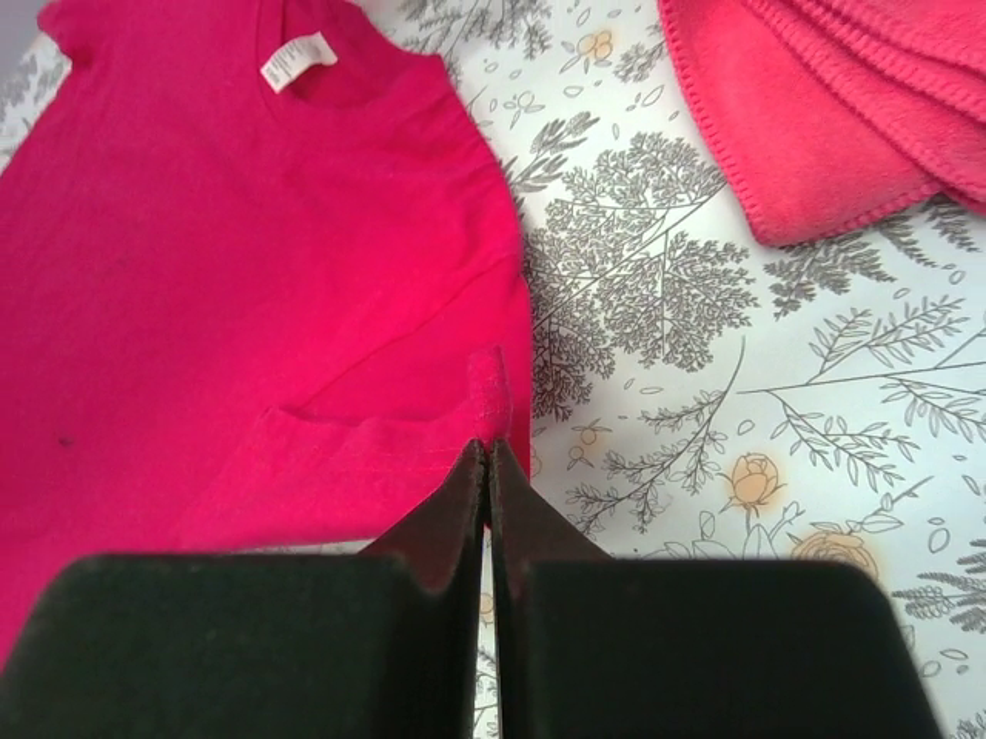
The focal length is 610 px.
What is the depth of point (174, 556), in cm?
3.4
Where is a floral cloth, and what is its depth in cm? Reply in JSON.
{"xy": [747, 399], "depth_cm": 23.2}
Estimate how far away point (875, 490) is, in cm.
21.0
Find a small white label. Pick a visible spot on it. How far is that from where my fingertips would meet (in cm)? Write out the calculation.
Where the fingertips would meet: at (487, 454), depth ≈ 14.9 cm
Small white label: at (302, 53), depth ≈ 35.1 cm
Forward = object depth - fingertip depth = 35.1 - 14.9 = 20.2 cm
Right of the fingertips ≈ -11.0 cm
Down from the fingertips ≈ -20.8 cm
Straight-line distance = √(forward² + right² + down²) = √(20.2² + (-11.0)² + (-20.8)²) = 31.0 cm
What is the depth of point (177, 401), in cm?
38.2
